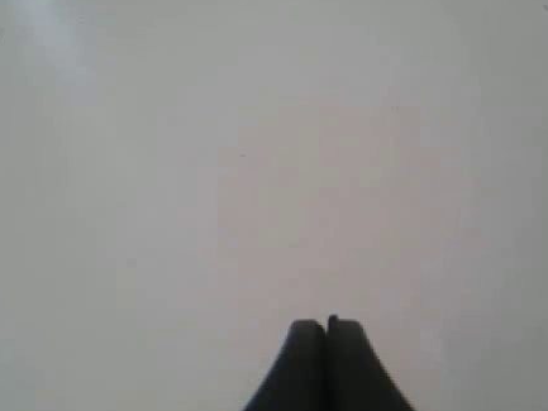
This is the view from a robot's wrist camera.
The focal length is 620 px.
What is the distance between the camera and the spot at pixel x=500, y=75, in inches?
13 inches.
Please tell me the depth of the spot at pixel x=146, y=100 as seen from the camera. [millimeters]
368 millimeters.
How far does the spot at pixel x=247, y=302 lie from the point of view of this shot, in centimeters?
26 centimeters.
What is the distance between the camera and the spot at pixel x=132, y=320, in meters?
0.27 meters.
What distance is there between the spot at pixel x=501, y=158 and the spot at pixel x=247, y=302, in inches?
5 inches.
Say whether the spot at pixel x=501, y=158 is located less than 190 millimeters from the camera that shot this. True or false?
False.
